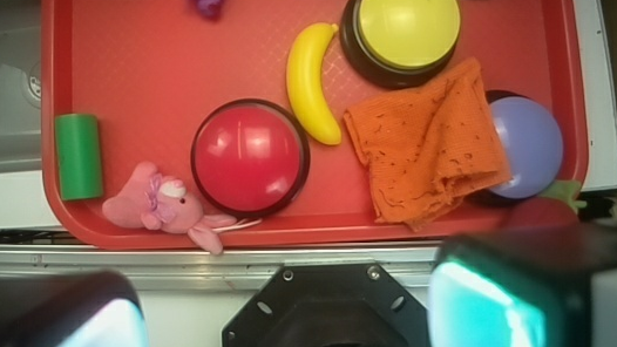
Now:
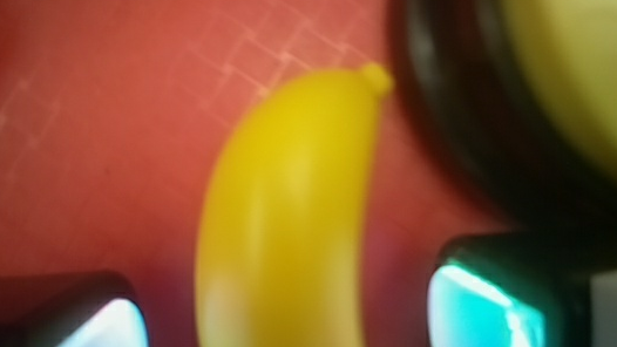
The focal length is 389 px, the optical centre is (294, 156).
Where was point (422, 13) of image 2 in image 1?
[347, 14]
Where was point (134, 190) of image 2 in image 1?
[271, 47]
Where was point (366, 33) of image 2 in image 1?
[336, 18]
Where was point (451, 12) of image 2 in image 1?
[351, 14]
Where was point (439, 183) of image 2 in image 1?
[348, 59]
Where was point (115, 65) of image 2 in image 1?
[271, 16]
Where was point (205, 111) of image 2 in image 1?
[292, 32]
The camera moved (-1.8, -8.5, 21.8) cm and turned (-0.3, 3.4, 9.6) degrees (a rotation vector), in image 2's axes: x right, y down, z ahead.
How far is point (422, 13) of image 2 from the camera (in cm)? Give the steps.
Same point in image 1: (347, 14)
Lens distortion: small
Without the rotation = (347, 14) rotated by (0.3, -3.4, -9.6) degrees = (299, 7)
Parallax in x = 299 - 422 = -123 px
Pixels from centre = 299 - 294 = 5 px
Depth = (focal length · move right - pixels from centre · move ahead) / parallax = (389 · (-1.8) - 5 · 21.8) / (-123) = (-700.2 - 109) / (-123) = -809.2 / (-123) = 6.6 cm
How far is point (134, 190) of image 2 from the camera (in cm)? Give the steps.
Same point in image 1: (271, 47)
Lens distortion: small
Without the rotation = (271, 47) rotated by (0.3, -3.4, -9.6) degrees = (230, 51)
Parallax in y = 51 - 190 = -139 px
Pixels from centre = 51 - 156 = -105 px
Depth = (focal length · move down - pixels from centre · move ahead) / parallax = (389 · (-8.5) - (-105) · 21.8) / (-139) = (-3306.5 - (-2289)) / (-139) = -1017.5 / (-139) = 7.3 cm
